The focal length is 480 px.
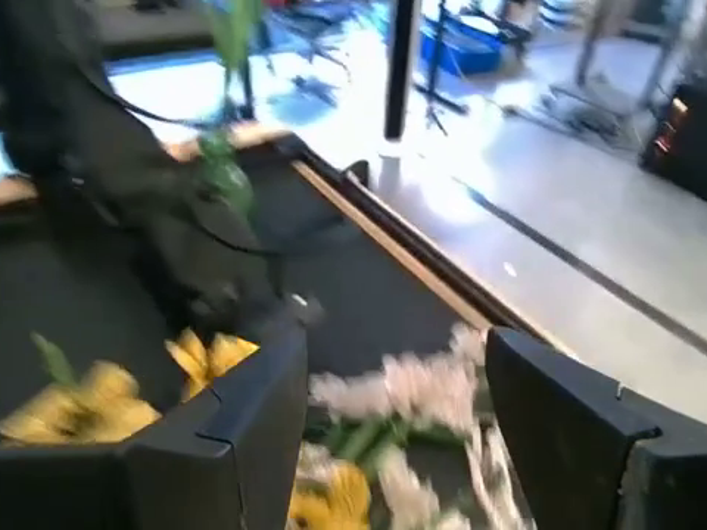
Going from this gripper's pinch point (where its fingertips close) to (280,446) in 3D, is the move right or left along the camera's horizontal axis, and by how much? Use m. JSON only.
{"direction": "left", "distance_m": 0.025}

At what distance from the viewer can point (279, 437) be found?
0.078 metres

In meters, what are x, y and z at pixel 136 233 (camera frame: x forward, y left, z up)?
(0.369, 0.166, 0.024)

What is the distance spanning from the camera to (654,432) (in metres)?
0.061

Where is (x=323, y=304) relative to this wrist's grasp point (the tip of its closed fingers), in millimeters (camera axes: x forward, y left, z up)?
(457, 48, -27)

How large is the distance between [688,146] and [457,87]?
181.9cm

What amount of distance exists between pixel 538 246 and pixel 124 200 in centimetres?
219.9

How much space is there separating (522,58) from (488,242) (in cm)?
315.4

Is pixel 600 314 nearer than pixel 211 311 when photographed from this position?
No

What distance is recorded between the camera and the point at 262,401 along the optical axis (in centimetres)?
7.0

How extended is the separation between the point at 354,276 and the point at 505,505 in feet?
1.034

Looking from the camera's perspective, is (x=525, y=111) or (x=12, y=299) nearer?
(x=12, y=299)

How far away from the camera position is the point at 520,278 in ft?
6.890

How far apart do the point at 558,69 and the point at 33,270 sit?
4778 millimetres

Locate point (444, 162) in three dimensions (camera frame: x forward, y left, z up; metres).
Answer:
(2.923, -0.557, 0.628)

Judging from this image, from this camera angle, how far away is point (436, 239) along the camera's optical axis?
7.563ft

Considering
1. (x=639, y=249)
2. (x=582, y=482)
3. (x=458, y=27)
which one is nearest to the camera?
(x=582, y=482)

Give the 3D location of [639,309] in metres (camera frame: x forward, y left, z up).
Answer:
(1.978, -1.205, -0.188)

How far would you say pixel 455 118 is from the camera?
11.326ft

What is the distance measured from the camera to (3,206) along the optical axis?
2.167 feet

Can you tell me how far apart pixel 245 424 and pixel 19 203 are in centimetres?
76.2

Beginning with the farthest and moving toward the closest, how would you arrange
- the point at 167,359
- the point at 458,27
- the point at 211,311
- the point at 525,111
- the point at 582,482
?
the point at 458,27 → the point at 525,111 → the point at 167,359 → the point at 211,311 → the point at 582,482

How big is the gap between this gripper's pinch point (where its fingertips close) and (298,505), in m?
0.298

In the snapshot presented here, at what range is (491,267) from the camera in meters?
2.157

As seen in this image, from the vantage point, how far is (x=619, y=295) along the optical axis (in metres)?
2.038

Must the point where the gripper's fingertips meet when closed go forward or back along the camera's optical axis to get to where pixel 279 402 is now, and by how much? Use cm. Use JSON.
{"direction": "back", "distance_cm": 3.2}
